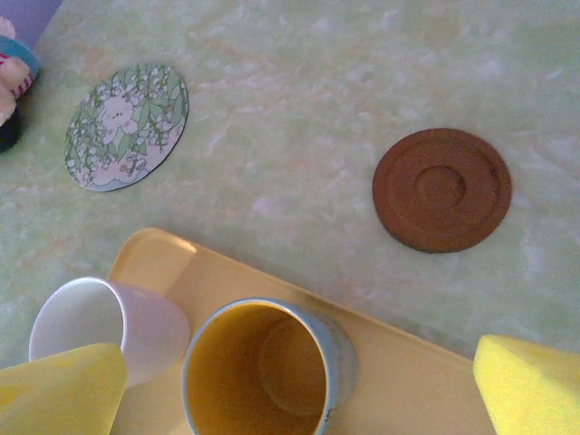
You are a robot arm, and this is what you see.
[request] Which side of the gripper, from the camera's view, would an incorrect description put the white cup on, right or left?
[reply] Right.
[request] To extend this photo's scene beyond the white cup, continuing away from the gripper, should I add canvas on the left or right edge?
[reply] Left.
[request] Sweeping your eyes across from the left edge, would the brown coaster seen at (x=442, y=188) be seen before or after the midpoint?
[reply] After.
